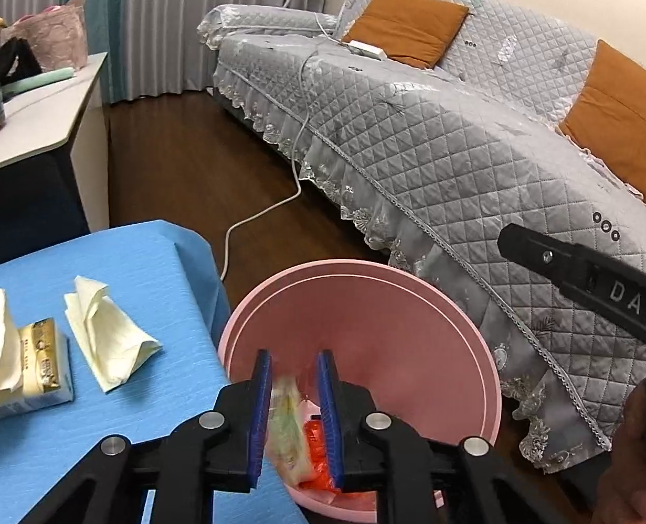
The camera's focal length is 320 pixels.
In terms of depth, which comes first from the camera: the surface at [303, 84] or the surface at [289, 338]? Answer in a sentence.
The surface at [289, 338] is closer.
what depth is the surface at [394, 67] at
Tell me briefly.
Roughly 81.8 centimeters from the viewpoint.
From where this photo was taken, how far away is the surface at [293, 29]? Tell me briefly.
Close to 135.4 centimeters.
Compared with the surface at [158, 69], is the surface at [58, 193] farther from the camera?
no
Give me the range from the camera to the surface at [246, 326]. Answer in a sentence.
The camera is 27.1 centimeters from the surface at [246, 326].
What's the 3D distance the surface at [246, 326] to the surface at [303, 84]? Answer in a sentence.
The distance is about 73.7 centimeters.
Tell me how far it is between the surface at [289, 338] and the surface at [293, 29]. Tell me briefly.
Looks like 164.7 centimeters.
